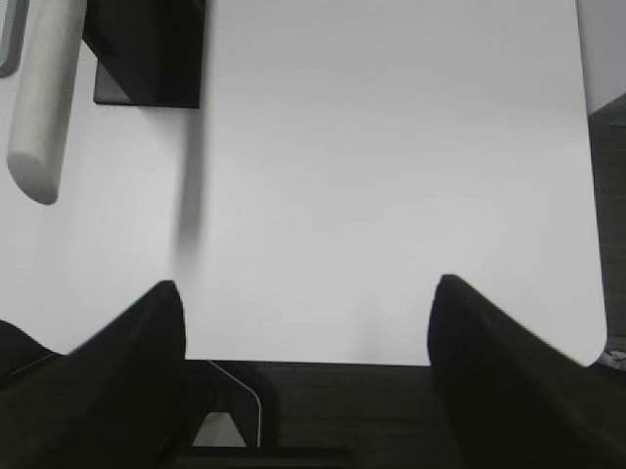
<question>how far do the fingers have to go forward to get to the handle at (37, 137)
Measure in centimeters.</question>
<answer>about 11.0cm</answer>
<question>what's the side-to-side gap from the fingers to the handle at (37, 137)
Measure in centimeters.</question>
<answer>left 11.7cm</answer>
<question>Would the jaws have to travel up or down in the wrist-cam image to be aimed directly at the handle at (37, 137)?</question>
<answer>up</answer>
